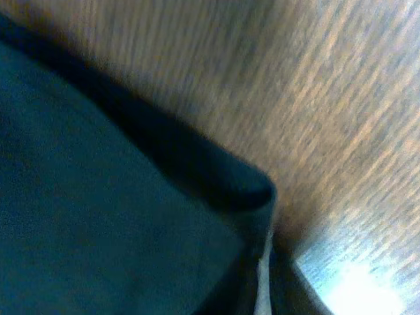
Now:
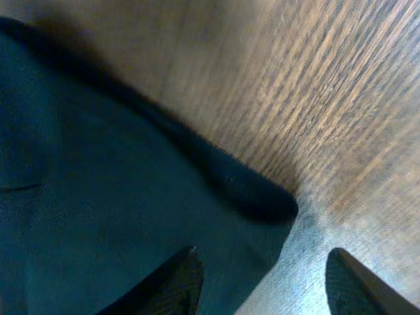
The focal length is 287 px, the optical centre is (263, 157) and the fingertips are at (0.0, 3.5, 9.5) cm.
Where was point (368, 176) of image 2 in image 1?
[357, 149]
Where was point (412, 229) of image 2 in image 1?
[418, 220]
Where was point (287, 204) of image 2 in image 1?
[262, 186]
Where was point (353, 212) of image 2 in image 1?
[342, 199]
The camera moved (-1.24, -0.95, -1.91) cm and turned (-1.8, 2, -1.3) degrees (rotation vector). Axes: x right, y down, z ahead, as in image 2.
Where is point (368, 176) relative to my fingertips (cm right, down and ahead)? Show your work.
Match in image 1: (357, 149)
Lens distortion: small
Without the rotation = (357, 149) rotated by (1.8, -2, 1.3) degrees = (346, 142)
Disparity in y = 142 − 176 = -34 px
Pixels from centre = 142 − 157 = -15 px
Depth = (focal length × move down − pixels from centre × move ahead) / disparity = (287 × (-0.95) − (-15) × (-1.91)) / (-34) = (-272.65 − 28.65) / (-34) = -301.3 / (-34) = 8.9 cm
Right of the camera = (x − centre x) × depth / focal length = (368 − 263) × 8.9 / 287 = 3.3 cm
Down from the camera = (y − centre y) × depth / focal length = (176 − 157) × 8.9 / 287 = 0.6 cm
From the fingertips = (right, down, depth) − fingertips = (3.3, 0.6, 8.9) − (0.0, 3.5, 9.5) = (3.3, -2.9, -0.6) cm
If I closed now, would that point be between the fingertips? no
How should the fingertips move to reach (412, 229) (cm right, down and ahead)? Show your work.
Match in image 1: (418, 220)
Lens distortion: small
Without the rotation = (418, 220) rotated by (1.8, -2, 1.3) degrees = (403, 213)
Disparity in y = 213 − 229 = -16 px
Pixels from centre = 213 − 157 = 56 px
Depth = (focal length × move down − pixels from centre × move ahead) / disparity = (287 × (-0.95) − 56 × (-1.91)) / (-16) = (-272.65 − (-106.96)) / (-16) = -165.69 / (-16) = 10.4 cm
Right of the camera = (x − centre x) × depth / focal length = (412 − 263) × 10.4 / 287 = 5.4 cm
Down from the camera = (y − centre y) × depth / focal length = (229 − 157) × 10.4 / 287 = 2.6 cm
From the fingertips = (right, down, depth) − fingertips = (5.4, 2.6, 10.4) − (0.0, 3.5, 9.5) = (5.4, -0.9, 0.9) cm
If I closed now, would that point be between the fingertips? no
